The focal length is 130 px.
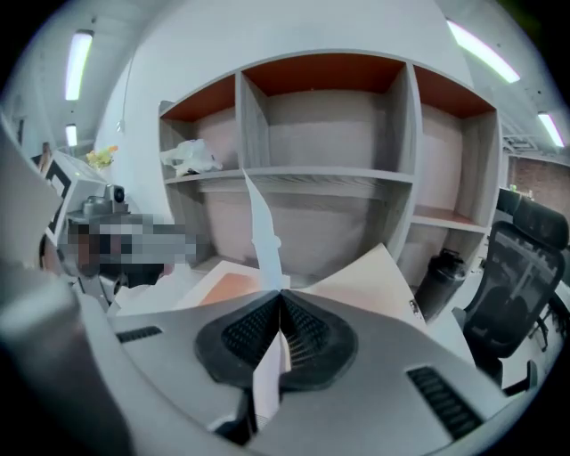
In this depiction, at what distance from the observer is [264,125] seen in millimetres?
324

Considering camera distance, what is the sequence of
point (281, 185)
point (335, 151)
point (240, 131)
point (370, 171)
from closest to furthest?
point (370, 171) < point (240, 131) < point (335, 151) < point (281, 185)

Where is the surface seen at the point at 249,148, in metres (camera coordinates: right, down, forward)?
(-0.084, -0.190, 0.297)

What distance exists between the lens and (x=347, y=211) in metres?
0.35

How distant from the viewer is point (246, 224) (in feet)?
1.56

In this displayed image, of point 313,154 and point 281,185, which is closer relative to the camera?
point 313,154

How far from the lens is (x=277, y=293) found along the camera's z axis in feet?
0.34

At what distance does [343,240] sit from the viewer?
38.5cm

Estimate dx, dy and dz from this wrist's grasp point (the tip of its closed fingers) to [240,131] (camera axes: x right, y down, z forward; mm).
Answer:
(-90, -261, 146)

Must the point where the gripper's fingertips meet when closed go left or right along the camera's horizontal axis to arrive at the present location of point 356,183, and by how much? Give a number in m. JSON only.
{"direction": "right", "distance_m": 0.190}

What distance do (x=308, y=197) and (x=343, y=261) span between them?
0.776ft

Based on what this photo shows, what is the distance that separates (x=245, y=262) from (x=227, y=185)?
31.8 cm

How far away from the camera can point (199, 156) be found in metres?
0.31

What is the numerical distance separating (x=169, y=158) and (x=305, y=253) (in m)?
0.55

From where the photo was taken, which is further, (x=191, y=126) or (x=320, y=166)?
(x=191, y=126)

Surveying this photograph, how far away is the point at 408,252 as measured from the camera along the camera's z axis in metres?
0.35

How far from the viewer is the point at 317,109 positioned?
0.895 ft

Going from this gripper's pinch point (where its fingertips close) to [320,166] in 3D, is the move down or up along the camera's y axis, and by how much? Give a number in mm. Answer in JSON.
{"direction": "up", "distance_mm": 210}

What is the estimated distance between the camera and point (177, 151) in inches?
11.38

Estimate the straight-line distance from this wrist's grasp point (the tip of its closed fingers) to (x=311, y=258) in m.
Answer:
0.36

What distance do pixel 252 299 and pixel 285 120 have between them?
401mm

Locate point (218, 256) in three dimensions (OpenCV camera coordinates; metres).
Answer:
(-0.310, 0.143, 0.591)

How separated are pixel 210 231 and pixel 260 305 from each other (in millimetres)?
557

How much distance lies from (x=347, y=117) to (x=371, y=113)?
6.3 cm

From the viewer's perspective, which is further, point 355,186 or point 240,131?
point 355,186

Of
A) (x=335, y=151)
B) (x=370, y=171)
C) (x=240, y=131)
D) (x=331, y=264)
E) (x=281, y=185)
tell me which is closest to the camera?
(x=370, y=171)

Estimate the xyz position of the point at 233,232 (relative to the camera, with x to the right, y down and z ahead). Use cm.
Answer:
(-19.8, 2.8, 50.8)
